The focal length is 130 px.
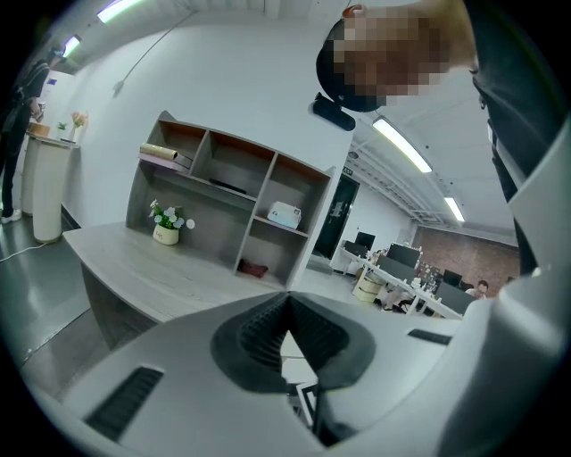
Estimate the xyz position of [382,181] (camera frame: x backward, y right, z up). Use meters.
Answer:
(-3.191, 2.682, 1.321)

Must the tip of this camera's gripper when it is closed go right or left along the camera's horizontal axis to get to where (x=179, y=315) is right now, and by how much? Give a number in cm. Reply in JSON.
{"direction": "left", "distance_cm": 26.6}

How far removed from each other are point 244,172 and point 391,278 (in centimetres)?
244.6

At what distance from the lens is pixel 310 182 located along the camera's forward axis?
0.630m

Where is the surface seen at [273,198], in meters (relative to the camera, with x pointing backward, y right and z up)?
(-0.620, -0.061, 0.142)

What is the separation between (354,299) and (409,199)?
11.477 feet

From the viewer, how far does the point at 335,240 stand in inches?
147.31

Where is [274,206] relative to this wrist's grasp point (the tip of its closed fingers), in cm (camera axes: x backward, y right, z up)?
(-43.7, -5.8, 14.5)

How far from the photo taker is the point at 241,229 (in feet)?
2.020

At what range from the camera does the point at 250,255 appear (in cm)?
64.0

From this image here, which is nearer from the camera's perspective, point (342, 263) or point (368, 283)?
point (368, 283)

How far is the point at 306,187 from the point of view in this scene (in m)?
0.635

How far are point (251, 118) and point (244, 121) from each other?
0.119ft

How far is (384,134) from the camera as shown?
1252 mm

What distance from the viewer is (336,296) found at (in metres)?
2.238

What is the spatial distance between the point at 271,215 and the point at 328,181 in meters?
0.280

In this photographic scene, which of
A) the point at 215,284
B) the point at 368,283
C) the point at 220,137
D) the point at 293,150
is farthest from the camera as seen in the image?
the point at 368,283

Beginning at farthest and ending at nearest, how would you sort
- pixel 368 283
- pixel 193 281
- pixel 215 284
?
pixel 368 283
pixel 215 284
pixel 193 281

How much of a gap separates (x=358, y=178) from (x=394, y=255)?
2.489 meters

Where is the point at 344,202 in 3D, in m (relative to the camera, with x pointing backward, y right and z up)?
(-3.734, 1.717, 0.783)

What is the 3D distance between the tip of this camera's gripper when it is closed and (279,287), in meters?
0.509

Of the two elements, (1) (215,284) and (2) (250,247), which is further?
(2) (250,247)

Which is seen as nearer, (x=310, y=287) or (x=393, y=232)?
(x=310, y=287)

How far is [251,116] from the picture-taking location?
1.774 ft

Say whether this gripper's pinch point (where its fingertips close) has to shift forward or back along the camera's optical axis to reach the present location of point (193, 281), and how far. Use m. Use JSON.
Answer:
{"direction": "forward", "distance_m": 0.270}

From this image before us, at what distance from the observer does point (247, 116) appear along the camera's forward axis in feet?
1.765

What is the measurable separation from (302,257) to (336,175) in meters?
0.461
